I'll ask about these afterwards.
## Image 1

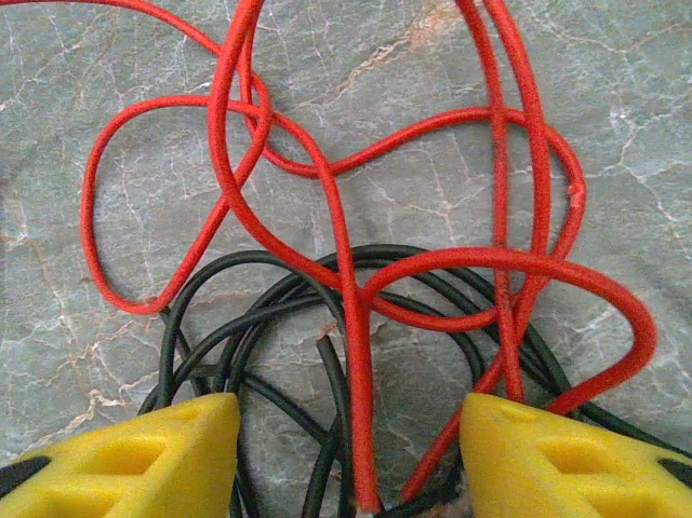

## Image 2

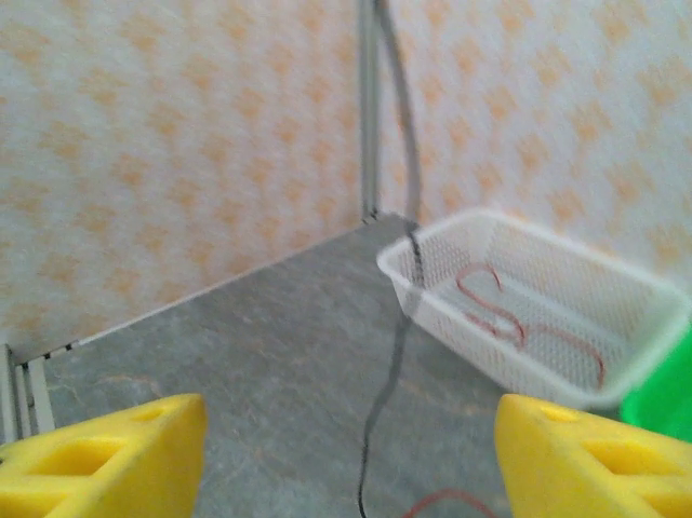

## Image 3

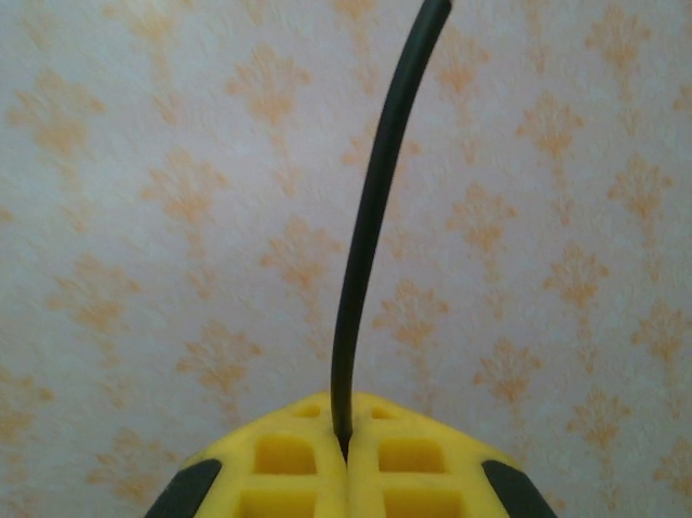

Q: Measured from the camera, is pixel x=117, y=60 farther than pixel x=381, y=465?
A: Yep.
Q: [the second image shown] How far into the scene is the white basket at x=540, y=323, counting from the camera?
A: About 63.6 centimeters from the camera.
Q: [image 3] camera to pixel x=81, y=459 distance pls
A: Its depth is about 28.6 centimeters.
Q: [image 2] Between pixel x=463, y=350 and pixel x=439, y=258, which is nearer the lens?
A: Pixel x=463, y=350 is nearer the lens.
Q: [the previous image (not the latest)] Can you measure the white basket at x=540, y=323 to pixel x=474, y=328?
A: Roughly 19.9 centimeters.
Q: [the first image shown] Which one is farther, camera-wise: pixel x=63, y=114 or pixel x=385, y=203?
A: Farther: pixel x=63, y=114
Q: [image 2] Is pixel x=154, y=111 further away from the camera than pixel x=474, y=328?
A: Yep.
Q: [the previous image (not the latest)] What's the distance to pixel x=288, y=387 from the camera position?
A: It's about 56.5 centimeters away.
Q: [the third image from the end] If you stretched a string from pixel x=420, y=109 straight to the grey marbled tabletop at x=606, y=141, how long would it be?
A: About 4.5 centimeters, straight-line.
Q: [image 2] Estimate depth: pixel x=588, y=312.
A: Pixel x=588, y=312 sits about 63.3 centimeters away.
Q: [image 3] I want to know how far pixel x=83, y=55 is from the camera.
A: About 28.4 centimeters from the camera.
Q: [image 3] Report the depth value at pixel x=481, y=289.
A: The depth is 33.0 centimeters.
